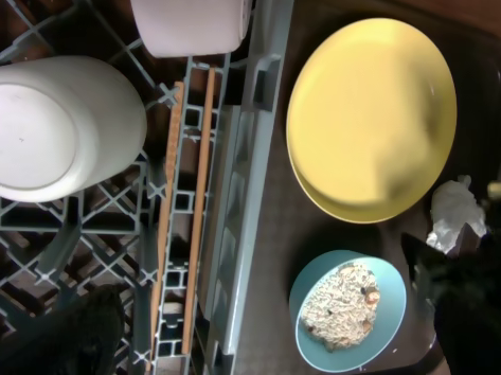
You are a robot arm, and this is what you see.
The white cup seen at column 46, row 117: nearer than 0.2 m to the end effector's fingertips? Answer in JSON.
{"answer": true}

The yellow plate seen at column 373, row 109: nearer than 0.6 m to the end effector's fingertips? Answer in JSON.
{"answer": true}

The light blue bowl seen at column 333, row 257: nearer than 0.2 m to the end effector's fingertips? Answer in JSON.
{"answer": false}

